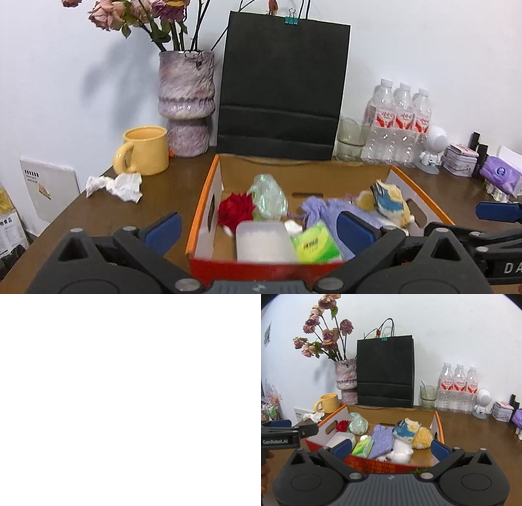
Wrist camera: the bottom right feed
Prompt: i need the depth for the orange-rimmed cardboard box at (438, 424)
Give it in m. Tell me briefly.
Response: 0.316 metres or so.

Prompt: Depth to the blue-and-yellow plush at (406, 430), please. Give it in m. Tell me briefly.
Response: Looks like 0.281 metres.

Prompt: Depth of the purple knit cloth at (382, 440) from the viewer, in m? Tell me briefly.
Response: Around 0.274 metres.

